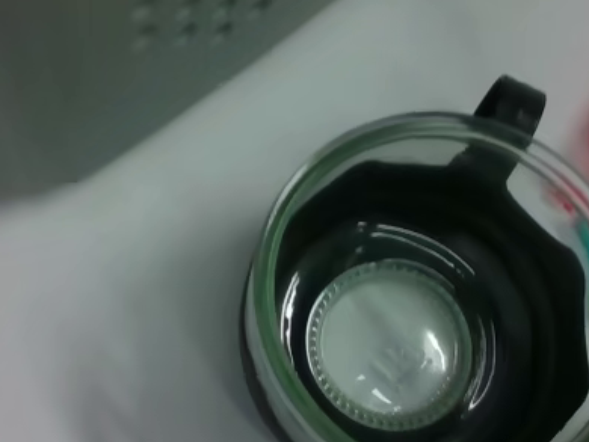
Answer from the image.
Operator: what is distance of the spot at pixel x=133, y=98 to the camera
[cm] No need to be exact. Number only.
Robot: 19
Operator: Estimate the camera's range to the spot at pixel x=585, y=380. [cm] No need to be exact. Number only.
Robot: 19
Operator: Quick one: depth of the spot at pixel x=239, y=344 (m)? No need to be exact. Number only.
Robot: 0.21
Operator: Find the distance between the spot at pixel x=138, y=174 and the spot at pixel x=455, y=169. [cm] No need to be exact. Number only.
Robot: 8
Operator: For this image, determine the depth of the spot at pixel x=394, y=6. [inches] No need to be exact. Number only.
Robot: 10
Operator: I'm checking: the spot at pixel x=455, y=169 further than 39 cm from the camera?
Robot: no
